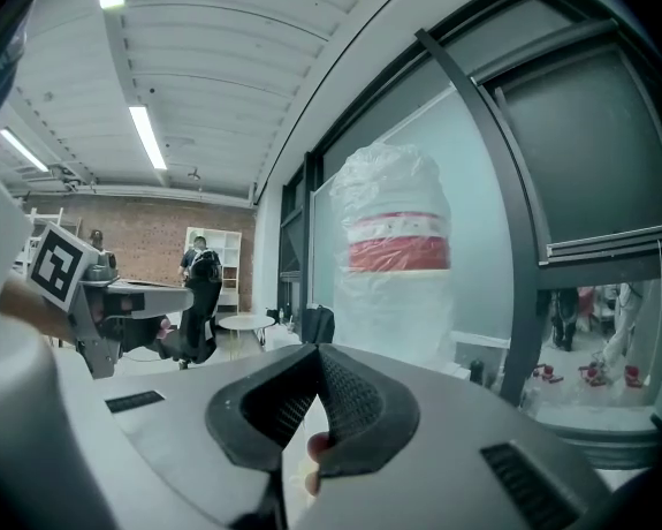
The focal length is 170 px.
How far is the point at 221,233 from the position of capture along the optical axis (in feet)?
9.689

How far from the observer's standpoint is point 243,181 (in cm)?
300.2

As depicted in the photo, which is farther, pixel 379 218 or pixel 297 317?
pixel 297 317

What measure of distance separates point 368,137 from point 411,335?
1.564m

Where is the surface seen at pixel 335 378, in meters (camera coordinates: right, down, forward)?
(0.003, 0.063, 0.088)

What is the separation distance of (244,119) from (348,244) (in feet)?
7.765

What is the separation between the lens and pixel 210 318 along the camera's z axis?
1276 millimetres

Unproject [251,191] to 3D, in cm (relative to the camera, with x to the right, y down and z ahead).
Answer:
(-160.1, -148.6, 313.8)

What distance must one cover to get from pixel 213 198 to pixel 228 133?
155.0cm

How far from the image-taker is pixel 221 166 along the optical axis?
2.412 m

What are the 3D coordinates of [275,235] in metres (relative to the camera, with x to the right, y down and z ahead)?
(-0.882, -0.470, 2.660)

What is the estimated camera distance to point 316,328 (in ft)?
4.384

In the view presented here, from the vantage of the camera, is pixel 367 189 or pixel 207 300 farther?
pixel 207 300

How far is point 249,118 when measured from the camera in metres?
1.561

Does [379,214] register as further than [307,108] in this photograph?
No

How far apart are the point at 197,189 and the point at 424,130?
404.1 cm

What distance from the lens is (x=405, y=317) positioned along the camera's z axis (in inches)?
10.48

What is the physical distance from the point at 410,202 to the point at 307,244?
1.649 m

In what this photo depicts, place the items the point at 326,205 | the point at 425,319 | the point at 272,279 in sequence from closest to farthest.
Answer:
1. the point at 425,319
2. the point at 326,205
3. the point at 272,279

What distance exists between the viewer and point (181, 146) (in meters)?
1.717

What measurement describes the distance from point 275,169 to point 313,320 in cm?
226.4

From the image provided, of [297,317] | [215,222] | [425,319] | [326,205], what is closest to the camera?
[425,319]

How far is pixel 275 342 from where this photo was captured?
170.3cm
